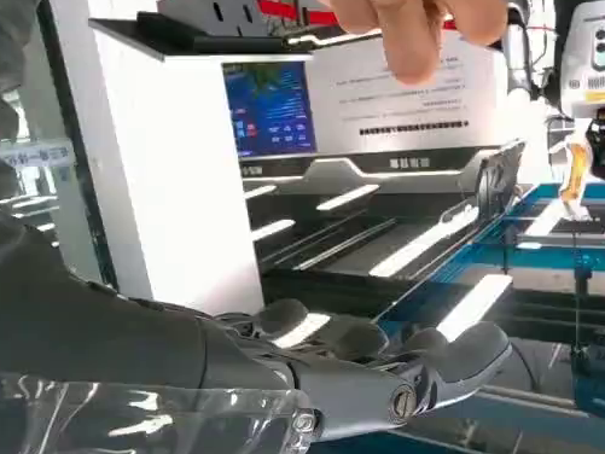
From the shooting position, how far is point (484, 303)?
129.28 inches

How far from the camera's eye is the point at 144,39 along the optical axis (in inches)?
48.80

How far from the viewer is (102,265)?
3.658 metres

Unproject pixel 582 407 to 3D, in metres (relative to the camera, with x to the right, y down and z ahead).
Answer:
(1.064, 0.690, 1.883)

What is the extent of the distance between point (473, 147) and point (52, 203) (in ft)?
15.850

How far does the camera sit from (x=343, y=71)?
23.753 ft

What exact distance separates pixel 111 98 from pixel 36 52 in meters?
0.684

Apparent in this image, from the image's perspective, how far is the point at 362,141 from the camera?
729.2 centimetres

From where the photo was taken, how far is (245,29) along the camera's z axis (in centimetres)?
138.1

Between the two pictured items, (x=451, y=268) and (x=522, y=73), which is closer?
(x=522, y=73)

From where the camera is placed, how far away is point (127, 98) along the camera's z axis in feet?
11.123

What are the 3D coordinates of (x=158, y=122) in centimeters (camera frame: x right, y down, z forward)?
(-92.4, -68.7, 353.5)

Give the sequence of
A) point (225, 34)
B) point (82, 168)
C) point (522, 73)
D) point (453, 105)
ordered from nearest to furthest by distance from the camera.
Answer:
point (225, 34)
point (522, 73)
point (82, 168)
point (453, 105)

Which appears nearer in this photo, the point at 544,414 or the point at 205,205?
the point at 544,414

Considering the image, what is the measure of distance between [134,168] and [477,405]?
8.024 feet

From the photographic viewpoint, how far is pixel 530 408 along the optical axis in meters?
2.131

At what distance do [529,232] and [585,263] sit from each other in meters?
0.709

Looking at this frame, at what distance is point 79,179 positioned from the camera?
11.868ft

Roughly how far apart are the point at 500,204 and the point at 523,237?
1.891 ft

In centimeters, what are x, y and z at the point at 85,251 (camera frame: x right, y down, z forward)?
(-142.1, 16.0, 366.9)

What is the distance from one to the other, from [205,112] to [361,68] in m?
3.908

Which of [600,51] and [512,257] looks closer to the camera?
[600,51]

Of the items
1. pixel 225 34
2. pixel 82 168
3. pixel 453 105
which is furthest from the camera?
pixel 453 105
